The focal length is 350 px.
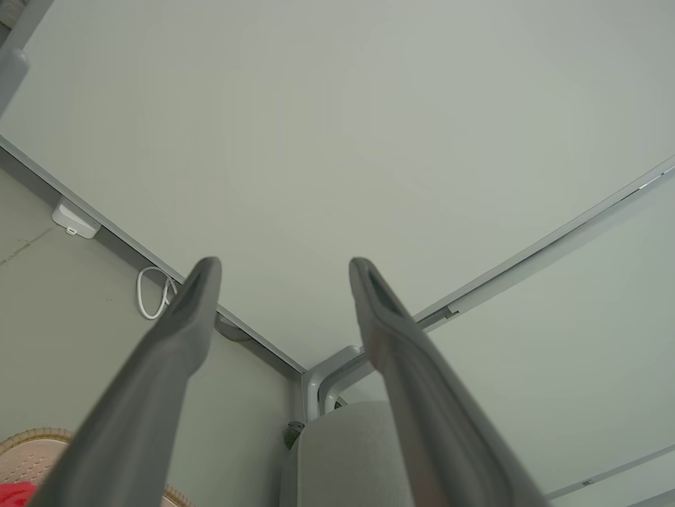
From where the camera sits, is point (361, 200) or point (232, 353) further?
point (232, 353)

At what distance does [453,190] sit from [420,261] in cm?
17.9

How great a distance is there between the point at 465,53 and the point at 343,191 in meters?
0.318

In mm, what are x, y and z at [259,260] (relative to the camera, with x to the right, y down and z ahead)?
(-177, 17, 777)

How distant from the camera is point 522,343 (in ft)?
3.232

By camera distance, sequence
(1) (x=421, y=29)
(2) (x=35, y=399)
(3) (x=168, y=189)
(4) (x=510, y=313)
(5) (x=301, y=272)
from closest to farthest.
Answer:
(2) (x=35, y=399) → (1) (x=421, y=29) → (3) (x=168, y=189) → (5) (x=301, y=272) → (4) (x=510, y=313)

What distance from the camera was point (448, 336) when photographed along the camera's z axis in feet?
3.125

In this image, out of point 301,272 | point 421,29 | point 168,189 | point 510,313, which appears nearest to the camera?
point 421,29

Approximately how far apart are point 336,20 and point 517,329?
85.0 centimetres

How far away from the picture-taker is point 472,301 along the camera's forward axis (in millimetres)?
900

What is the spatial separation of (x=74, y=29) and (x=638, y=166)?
43.15 inches

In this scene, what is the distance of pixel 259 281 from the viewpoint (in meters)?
0.807

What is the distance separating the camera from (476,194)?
0.744 metres

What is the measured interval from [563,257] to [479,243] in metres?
0.208

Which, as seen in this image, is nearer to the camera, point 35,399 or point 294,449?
point 35,399

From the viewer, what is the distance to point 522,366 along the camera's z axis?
1034 millimetres

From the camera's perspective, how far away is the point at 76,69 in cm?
53.4

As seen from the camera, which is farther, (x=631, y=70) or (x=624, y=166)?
(x=624, y=166)

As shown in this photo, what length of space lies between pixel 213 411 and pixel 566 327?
90.9cm

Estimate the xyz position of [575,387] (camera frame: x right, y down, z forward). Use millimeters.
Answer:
(709, 400, 1099)

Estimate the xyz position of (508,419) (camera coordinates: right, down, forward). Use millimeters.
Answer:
(541, 529, 1162)

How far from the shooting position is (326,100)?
0.613 metres

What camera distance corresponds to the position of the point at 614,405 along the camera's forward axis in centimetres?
116.0
